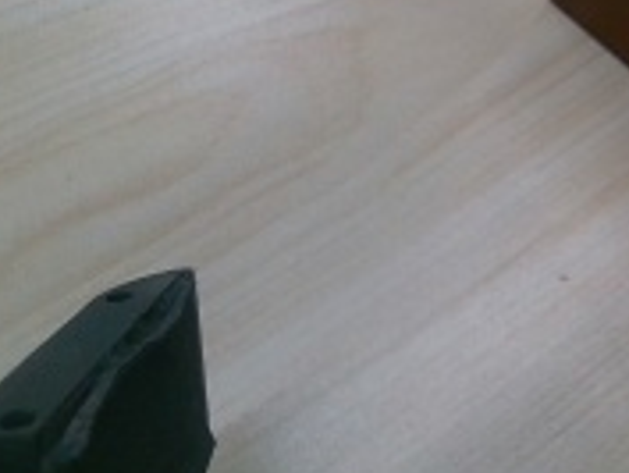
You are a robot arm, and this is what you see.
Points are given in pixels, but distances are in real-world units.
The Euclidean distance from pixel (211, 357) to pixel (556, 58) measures 10 cm.
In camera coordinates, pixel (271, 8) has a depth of 17 cm.
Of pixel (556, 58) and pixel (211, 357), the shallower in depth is pixel (211, 357).
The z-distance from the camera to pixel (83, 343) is 8 cm.
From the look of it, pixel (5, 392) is 7 cm from the camera.
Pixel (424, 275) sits 13 cm from the camera.
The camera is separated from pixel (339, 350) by 13 cm.
